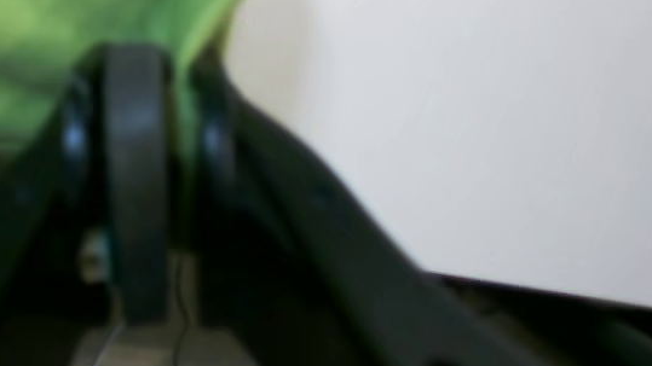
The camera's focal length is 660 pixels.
(1) What depth does the camera see the point at (x=549, y=294) at?
Solution: about 21.7 centimeters
(2) How much distance separates the camera from the point at (x=523, y=176)?
Solution: about 19.0 centimeters
(3) how far away is the point at (x=355, y=224) from the camera in this shot
Solution: about 8.1 centimeters
(4) what is distance of the point at (x=258, y=69) to the camera
Solution: about 14.3 centimeters
(5) How far does the camera sit from the point at (x=122, y=112)?
Solution: about 8.6 centimeters
(6) Quick one: depth of the point at (x=396, y=129)?
Solution: about 16.6 centimeters
